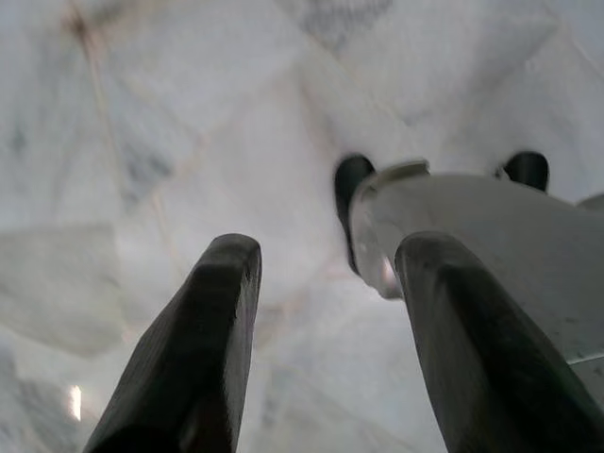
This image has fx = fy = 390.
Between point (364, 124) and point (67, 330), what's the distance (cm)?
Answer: 64cm
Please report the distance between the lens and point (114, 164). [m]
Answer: 0.62m
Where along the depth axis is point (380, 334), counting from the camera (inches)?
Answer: 26in
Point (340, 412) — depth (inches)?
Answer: 27in
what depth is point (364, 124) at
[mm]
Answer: 588mm
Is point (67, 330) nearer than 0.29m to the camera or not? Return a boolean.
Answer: False
